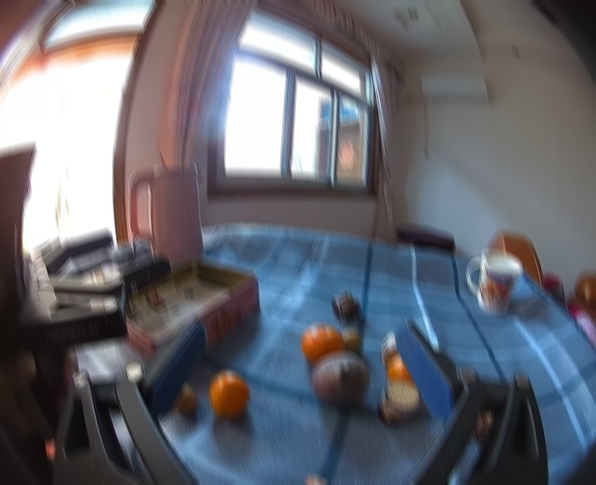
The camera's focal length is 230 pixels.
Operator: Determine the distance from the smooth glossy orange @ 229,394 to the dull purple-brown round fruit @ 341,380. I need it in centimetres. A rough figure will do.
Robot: 9 centimeters.
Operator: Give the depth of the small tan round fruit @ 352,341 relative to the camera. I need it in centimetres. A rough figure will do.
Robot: 25 centimeters.
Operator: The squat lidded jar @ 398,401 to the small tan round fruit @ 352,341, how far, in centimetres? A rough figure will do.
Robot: 10 centimeters.
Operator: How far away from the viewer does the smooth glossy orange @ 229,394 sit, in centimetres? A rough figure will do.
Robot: 16 centimeters.
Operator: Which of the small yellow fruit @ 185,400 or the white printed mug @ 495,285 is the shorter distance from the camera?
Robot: The small yellow fruit.
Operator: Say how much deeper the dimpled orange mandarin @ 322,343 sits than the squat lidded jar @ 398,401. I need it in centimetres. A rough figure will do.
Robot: 7 centimeters.
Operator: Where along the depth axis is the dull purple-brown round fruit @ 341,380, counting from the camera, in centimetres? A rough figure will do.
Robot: 16 centimeters.
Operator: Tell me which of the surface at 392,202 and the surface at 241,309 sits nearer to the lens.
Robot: The surface at 241,309.
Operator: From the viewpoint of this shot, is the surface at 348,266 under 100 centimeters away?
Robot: Yep.
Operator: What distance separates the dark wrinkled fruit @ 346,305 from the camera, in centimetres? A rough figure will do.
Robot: 32 centimeters.
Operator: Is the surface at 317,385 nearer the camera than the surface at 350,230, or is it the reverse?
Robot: The surface at 317,385.
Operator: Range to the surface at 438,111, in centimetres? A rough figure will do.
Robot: 183 centimeters.
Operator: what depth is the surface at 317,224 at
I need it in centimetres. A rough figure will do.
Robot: 188 centimeters.
